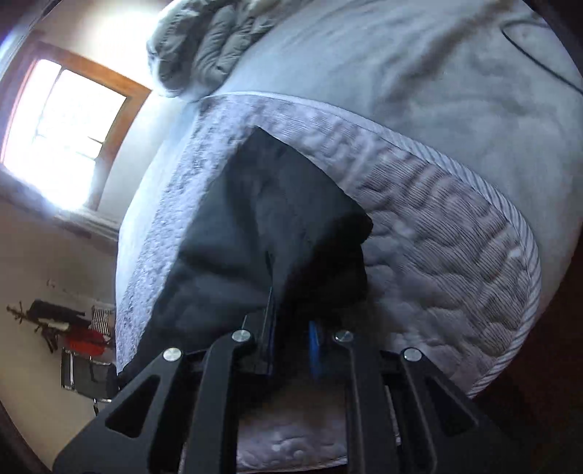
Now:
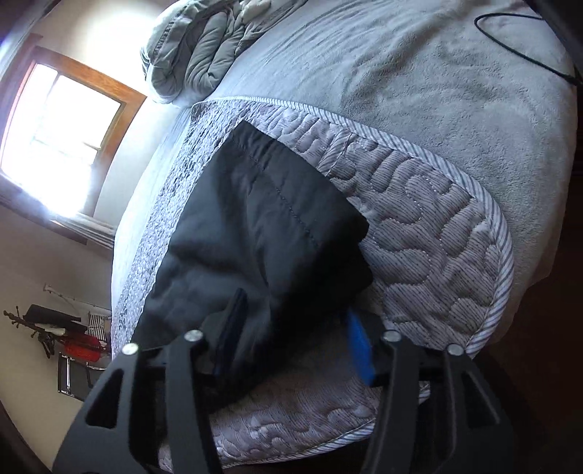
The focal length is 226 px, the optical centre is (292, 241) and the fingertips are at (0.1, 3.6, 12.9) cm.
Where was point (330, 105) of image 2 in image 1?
[359, 108]
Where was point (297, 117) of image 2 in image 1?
[323, 118]
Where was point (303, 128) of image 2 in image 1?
[331, 131]
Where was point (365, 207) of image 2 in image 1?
[403, 225]
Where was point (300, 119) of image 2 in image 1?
[326, 121]
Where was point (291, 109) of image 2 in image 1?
[315, 109]
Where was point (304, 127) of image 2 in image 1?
[332, 130]
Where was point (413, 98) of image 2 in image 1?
[447, 108]
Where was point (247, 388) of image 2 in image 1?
[263, 401]
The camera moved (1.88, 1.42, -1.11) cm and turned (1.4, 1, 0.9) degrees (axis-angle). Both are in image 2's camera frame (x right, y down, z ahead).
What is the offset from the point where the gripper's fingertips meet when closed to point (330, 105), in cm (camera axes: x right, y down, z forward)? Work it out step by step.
In image 1: (359, 108)
Lens distortion: too large to triangulate
Estimated depth ≈ 18.8 cm
Right of the camera ≈ 3.6 cm
Down from the camera ≈ -13.1 cm
Offset = (right, down, depth) - fingertips = (3.6, -13.1, 18.8) - (0.1, 3.6, 12.9) = (3.5, -16.7, 5.9) cm
Between the fingers? no
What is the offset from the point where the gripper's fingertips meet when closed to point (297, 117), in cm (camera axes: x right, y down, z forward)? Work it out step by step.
In image 1: (323, 118)
Lens distortion: too large to triangulate
Estimated depth ≈ 20.8 cm
Right of the camera ≈ 0.5 cm
Down from the camera ≈ -12.8 cm
Offset = (right, down, depth) - fingertips = (0.5, -12.8, 20.8) - (0.1, 3.6, 12.9) = (0.4, -16.4, 7.9) cm
Between the fingers? no
